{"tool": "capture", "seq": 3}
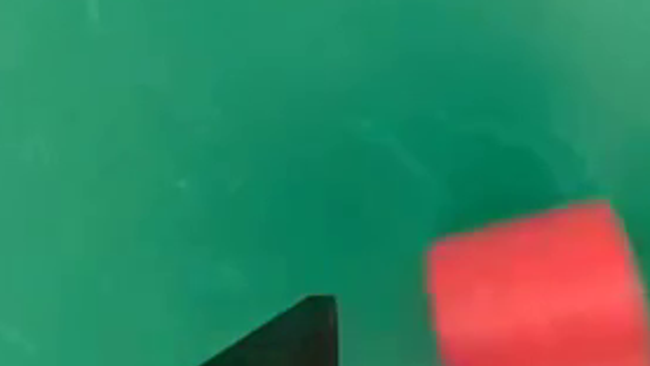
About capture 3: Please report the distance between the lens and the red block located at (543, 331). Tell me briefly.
Maybe 85 millimeters.
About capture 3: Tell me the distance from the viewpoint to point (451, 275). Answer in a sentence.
That's 92 millimeters.
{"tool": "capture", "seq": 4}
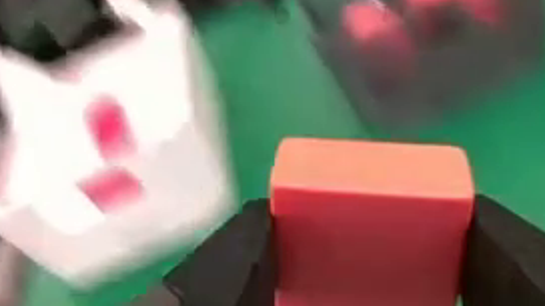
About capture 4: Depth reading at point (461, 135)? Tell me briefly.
Depth: 345 millimeters.
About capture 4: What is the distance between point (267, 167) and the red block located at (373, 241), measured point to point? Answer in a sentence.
My estimate is 302 millimeters.
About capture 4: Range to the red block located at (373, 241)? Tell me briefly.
Somewhere near 93 millimeters.
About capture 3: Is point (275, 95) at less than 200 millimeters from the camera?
Yes
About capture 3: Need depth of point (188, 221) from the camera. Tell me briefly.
Looks like 119 millimeters.
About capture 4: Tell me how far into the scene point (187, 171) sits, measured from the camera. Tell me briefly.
Somewhere near 347 millimeters.
